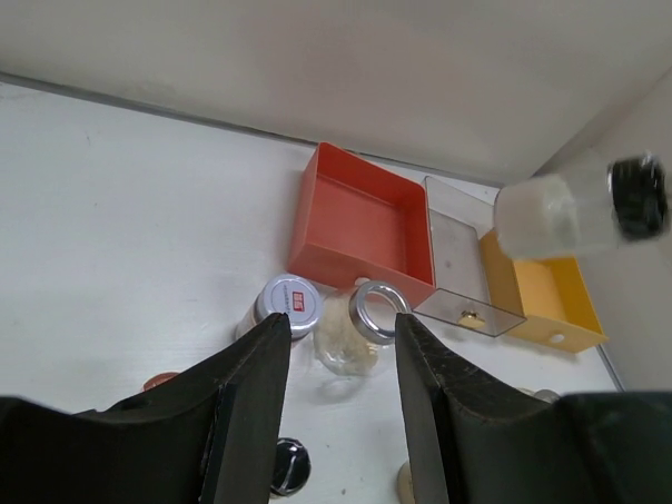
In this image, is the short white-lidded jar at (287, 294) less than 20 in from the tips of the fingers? Yes
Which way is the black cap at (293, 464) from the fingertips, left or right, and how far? Left 1.7 in
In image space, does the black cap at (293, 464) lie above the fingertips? No
